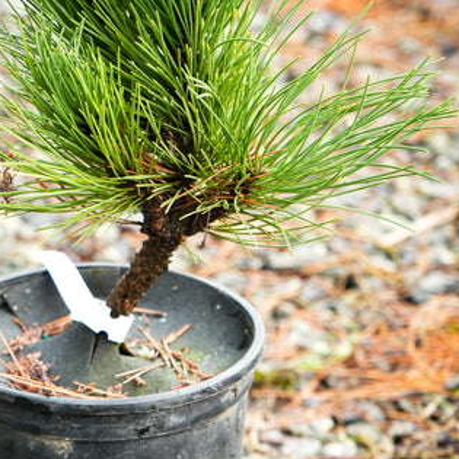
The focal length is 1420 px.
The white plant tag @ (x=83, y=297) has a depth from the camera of 75 cm.
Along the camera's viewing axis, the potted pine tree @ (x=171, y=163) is 69 cm out.
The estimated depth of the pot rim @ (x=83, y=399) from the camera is 67 cm.
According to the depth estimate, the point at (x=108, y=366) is 74 cm from the camera.
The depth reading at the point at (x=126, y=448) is 69 cm.
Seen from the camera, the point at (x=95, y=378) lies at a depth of 73 cm.
